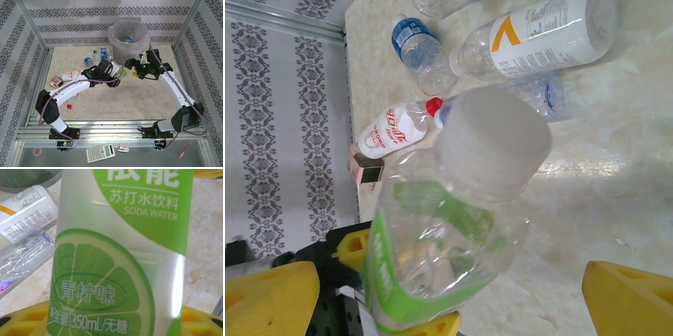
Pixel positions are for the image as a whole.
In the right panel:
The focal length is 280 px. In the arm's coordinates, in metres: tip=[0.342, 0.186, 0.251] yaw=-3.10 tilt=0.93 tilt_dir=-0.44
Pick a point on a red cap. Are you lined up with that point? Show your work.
Red cap: pixel (433, 105)
Spot straight below the gripper: (650, 196)
Error right in the image ≈ -0.281 m
Error up in the image ≈ 0.112 m
Image right, in the arm's axes = (cos(yaw), sin(yaw)) = (cos(-3.10), sin(-3.10)) = (-0.999, -0.042)
Image up, in the arm's axes = (-sin(yaw), cos(yaw)) = (0.042, -0.999)
Move = error right × image right + error up × image up = -0.281 × (-0.999, -0.042) + 0.112 × (0.042, -0.999) = (0.285, -0.100) m
Goal = tip + move = (0.342, 0.186) + (0.285, -0.100) = (0.627, 0.086) m
Distance to move = √(0.285² + (-0.100)²) = 0.302 m
Lined up (within 0.02 m)? 0.302 ≥ 0.02, so no
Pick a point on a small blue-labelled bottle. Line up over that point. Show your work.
Small blue-labelled bottle: pixel (417, 49)
Spot straight below the gripper: (650, 196)
Error right in the image ≈ -0.286 m
Error up in the image ≈ 0.195 m
Image right, in the arm's axes = (cos(yaw), sin(yaw)) = (cos(-3.10), sin(-3.10)) = (-0.999, -0.042)
Image up, in the arm's axes = (-sin(yaw), cos(yaw)) = (0.042, -0.999)
Move = error right × image right + error up × image up = -0.286 × (-0.999, -0.042) + 0.195 × (0.042, -0.999) = (0.294, -0.183) m
Goal = tip + move = (0.342, 0.186) + (0.294, -0.183) = (0.636, 0.003) m
Distance to move = √(0.294² + (-0.183)²) = 0.346 m
Already lined up (within 0.02 m)? 0.346 ≥ 0.02, so no
